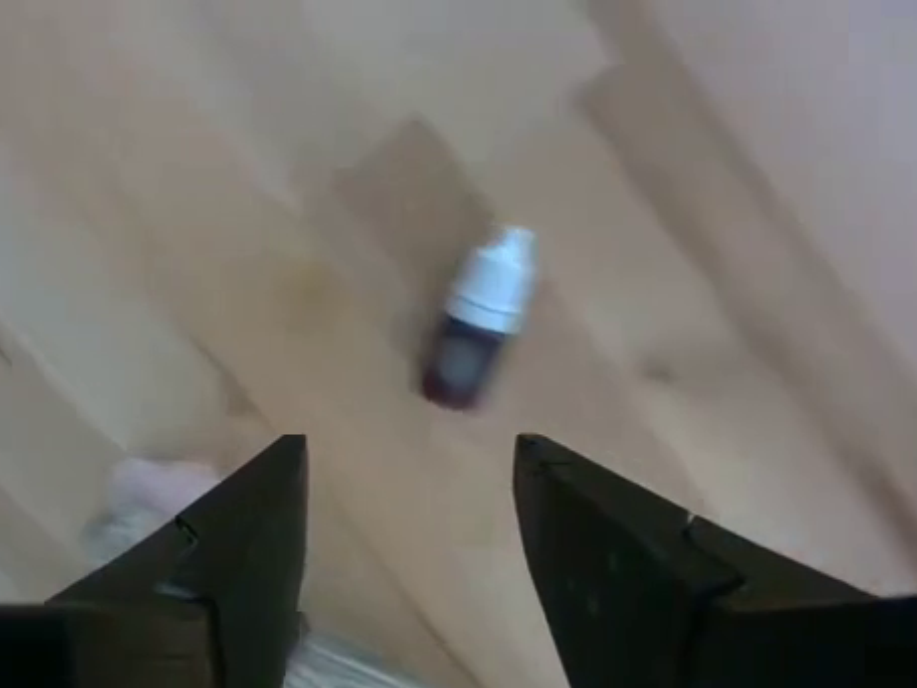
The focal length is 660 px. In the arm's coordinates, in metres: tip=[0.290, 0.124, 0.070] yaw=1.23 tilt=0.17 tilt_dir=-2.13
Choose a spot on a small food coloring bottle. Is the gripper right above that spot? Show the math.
Small food coloring bottle: pixel (473, 320)
Spot straight below the gripper: (442, 353)
Gap right in the image: about 0.007 m
Gap up in the image: about 0.009 m
Image right, in the arm's axes = (cos(yaw), sin(yaw)) = (cos(1.23), sin(1.23)) = (0.334, 0.942)
Image up, in the arm's axes = (-sin(yaw), cos(yaw)) = (-0.942, 0.334)
Move = gap right * image right + gap up * image up = 0.007 * (0.334, 0.942) + 0.009 * (-0.942, 0.334) = (-0.006, 0.010) m
Target = tip + move = (0.290, 0.124) + (-0.006, 0.010) = (0.284, 0.134) m
Distance to move = sqrt((-0.006)^2 + 0.010^2) = 0.012 m
Lined up (within 0.02 m)? 0.012 < 0.02, so yes
